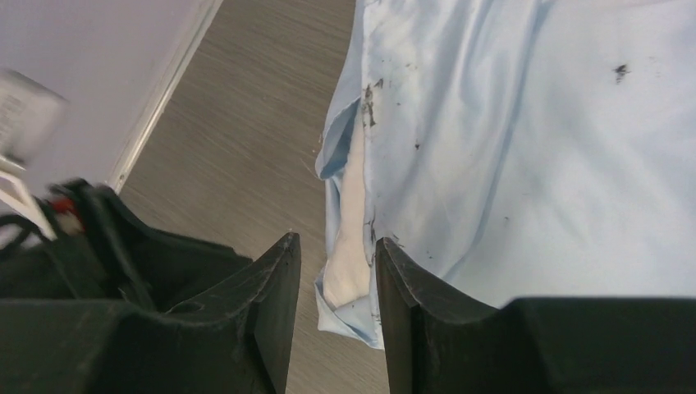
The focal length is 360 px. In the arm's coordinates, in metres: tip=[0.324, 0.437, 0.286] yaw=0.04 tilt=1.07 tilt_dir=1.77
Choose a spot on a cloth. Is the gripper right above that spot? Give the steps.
Cloth: at (518, 98)
Where the gripper would land: (403, 256)
Offset right in the picture ~ 0.092 m
Offset up in the picture ~ 0.089 m
Picture right, in the arm's axes = (cos(yaw), sin(yaw)) = (cos(0.04), sin(0.04)) = (0.999, 0.040)
Picture up, in the arm's axes = (-sin(yaw), cos(yaw)) = (-0.040, 0.999)
Move = offset right * picture right + offset up * picture up = 0.092 * (0.999, 0.040) + 0.089 * (-0.040, 0.999) = (0.088, 0.093) m
New position = tip + move = (0.324, 0.437) + (0.088, 0.093) = (0.412, 0.530) m
Distance to move = sqrt(0.088**2 + 0.093**2) = 0.128 m
Lined up (within 0.02 m)? 0.128 >= 0.02, so no
